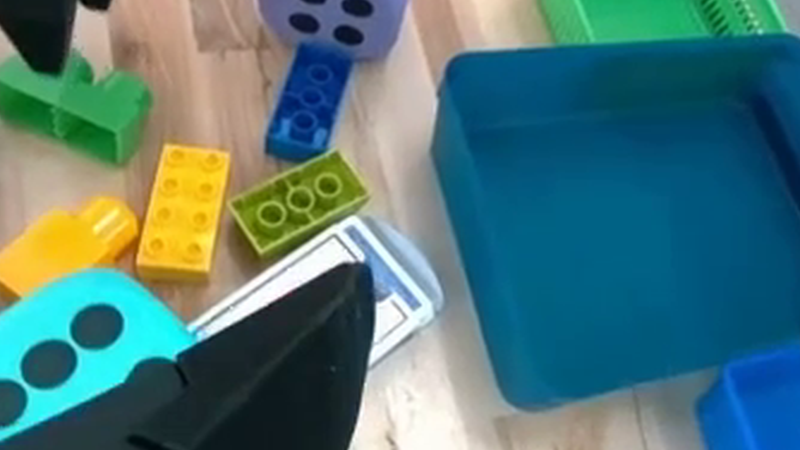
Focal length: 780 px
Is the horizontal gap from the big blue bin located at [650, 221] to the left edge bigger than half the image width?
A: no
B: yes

B

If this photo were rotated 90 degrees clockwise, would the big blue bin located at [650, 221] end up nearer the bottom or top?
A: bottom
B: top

A

